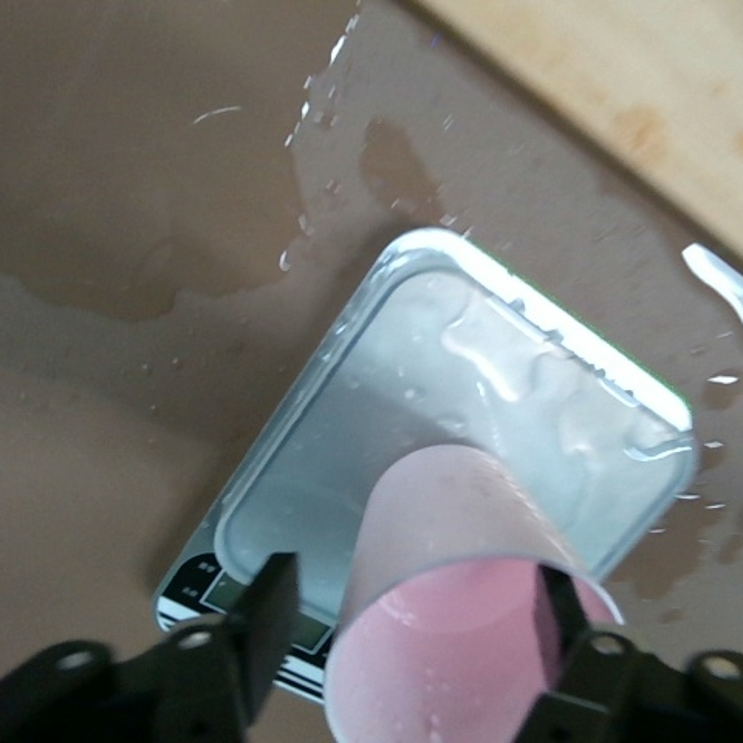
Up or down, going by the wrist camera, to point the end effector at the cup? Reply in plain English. For pointing at the cup, the required shift in the wrist image is down.
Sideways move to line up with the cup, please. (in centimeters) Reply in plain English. For the fingers to line up with the cup, the hand should shift 0.5 centimetres to the right.
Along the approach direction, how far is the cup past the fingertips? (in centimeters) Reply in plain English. The gripper's remaining advance to be level with the cup is 1.9 centimetres.
